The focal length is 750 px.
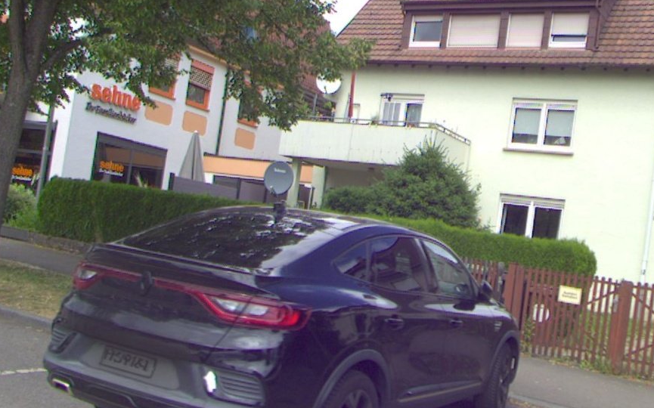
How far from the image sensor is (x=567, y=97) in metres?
20.7

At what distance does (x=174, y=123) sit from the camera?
2746cm

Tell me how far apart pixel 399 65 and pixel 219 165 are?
844 centimetres

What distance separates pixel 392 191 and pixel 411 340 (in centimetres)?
1388

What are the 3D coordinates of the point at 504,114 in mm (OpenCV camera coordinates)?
(5288, -2561, 21754)

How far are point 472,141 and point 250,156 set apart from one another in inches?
452

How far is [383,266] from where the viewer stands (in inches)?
183

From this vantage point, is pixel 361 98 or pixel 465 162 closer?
pixel 465 162

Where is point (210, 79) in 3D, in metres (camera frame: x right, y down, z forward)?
(-4.25, -4.46, 28.84)

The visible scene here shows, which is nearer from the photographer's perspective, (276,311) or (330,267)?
(276,311)

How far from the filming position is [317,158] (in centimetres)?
2225

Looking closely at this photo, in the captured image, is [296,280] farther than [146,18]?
No

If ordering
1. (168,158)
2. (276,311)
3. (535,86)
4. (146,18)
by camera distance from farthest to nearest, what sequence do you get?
1. (168,158)
2. (535,86)
3. (146,18)
4. (276,311)

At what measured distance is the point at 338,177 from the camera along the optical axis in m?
24.8

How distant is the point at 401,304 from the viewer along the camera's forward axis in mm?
4830

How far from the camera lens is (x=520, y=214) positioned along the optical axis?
23.5 m

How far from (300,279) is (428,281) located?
4.70 ft

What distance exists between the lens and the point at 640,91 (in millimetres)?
19620

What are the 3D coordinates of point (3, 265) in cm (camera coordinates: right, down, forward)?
(-508, 95, 1263)

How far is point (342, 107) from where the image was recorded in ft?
82.1

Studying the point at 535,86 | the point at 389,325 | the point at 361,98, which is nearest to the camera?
the point at 389,325

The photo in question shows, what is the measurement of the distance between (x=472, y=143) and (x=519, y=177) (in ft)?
5.91

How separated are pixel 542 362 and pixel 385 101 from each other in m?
15.6
